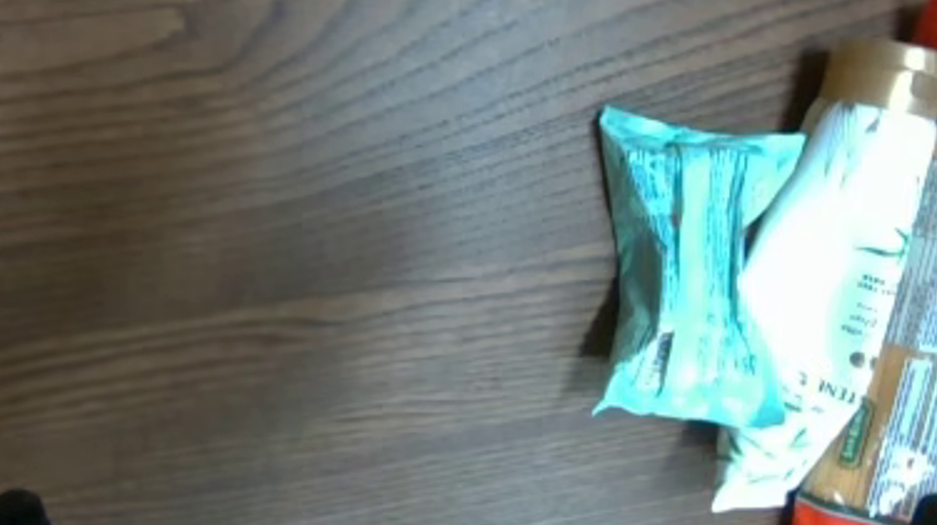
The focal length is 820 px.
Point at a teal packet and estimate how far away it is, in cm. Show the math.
Position in the image: (693, 181)
Opposite edges: (680, 419), (701, 133)
Size in the image = sqrt((701 - 680)^2 + (419 - 133)^2) = 287 px
Real size ≈ 12.0 cm
Depth = focal length * real size / size in the image = 820 * 12.0 / 287 = 34.3 cm
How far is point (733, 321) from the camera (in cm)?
33.1
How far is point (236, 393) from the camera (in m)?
0.34
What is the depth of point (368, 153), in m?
0.34
